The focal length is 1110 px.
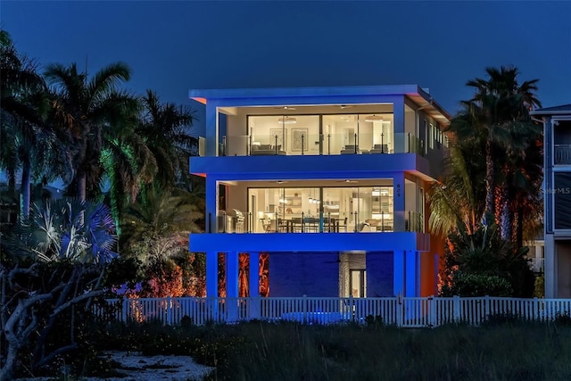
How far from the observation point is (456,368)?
55.5 ft

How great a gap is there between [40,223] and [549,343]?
1863 cm

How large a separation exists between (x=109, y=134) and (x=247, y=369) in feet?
90.1

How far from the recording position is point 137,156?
145ft

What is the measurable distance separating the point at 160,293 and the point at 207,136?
8026 mm

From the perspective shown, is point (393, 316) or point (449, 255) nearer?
point (393, 316)

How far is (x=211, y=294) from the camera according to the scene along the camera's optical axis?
41812 mm

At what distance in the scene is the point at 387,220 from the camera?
42.0 metres

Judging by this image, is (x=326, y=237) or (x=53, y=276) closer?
(x=53, y=276)

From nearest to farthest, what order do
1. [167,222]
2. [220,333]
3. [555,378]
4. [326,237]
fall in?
[555,378], [220,333], [326,237], [167,222]

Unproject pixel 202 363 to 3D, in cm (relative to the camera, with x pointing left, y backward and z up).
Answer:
(164, -2177, -341)

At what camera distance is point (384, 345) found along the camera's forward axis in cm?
2102

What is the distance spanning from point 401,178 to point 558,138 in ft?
19.2

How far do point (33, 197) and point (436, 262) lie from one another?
21.4m

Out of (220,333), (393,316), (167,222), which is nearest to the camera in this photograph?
(220,333)

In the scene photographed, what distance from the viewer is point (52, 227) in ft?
114

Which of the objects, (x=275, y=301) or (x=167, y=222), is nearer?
(x=275, y=301)

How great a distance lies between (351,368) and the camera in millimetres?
17375

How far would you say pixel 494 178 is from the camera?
146ft

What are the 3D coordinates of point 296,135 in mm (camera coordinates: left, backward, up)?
(-428, -42469, 2123)

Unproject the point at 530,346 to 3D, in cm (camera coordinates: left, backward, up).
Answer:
(-455, -2055, -290)

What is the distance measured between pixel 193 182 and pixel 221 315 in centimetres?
2517

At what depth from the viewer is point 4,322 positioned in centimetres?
1872
